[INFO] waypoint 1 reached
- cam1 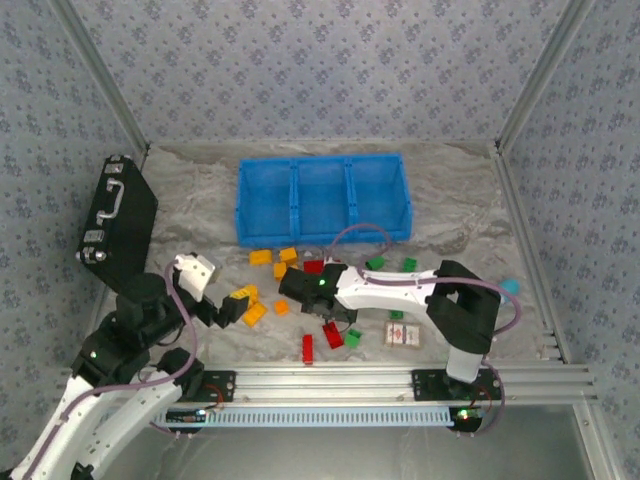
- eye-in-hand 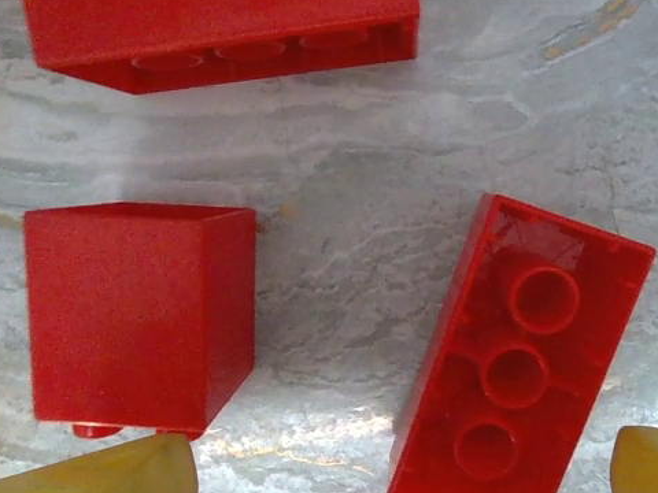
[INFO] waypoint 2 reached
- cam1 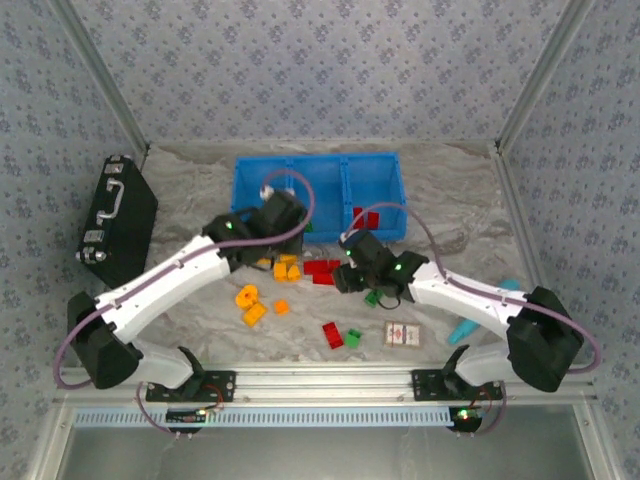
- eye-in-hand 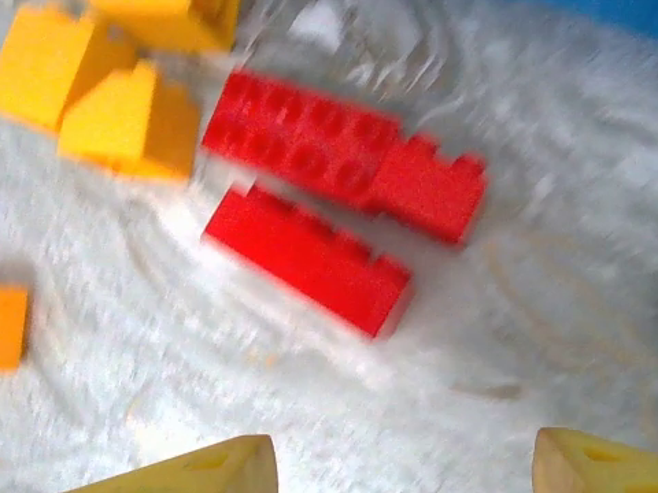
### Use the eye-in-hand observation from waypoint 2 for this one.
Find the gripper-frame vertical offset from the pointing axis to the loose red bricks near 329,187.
1.8 centimeters up

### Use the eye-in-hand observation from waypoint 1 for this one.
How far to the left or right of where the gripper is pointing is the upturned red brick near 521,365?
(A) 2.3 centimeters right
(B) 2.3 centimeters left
(A)

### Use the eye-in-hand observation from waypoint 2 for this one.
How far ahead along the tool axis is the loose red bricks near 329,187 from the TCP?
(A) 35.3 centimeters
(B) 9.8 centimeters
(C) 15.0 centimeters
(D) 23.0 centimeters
(B)

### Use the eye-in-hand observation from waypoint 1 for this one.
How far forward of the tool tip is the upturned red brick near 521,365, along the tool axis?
1.7 centimeters

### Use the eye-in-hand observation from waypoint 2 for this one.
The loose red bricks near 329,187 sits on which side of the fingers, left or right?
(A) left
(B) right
(A)

